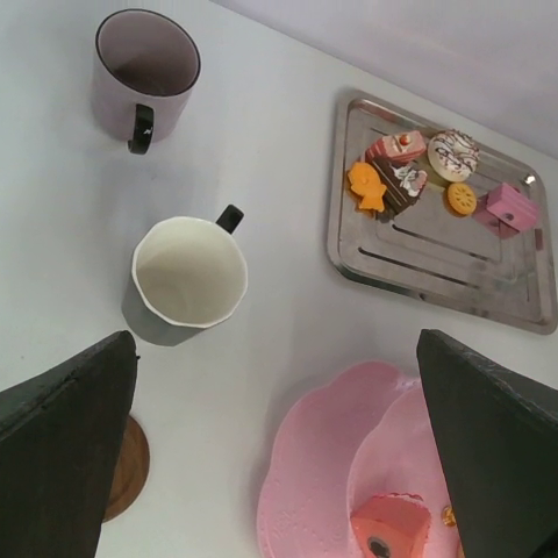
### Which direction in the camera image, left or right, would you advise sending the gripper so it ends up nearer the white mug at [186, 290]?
left

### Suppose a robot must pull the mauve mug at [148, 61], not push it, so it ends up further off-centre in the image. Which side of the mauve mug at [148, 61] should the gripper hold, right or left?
left

